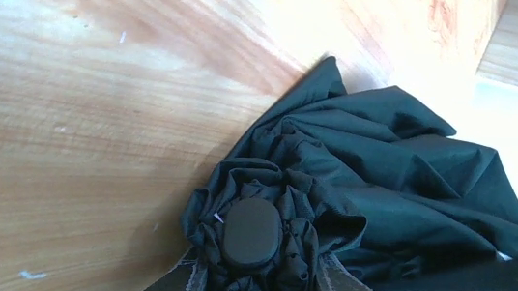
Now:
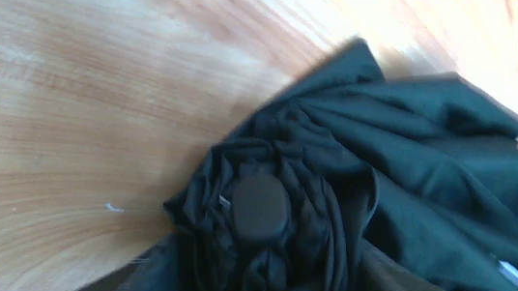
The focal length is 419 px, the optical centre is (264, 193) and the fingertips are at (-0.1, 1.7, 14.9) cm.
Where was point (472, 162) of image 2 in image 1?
[425, 156]
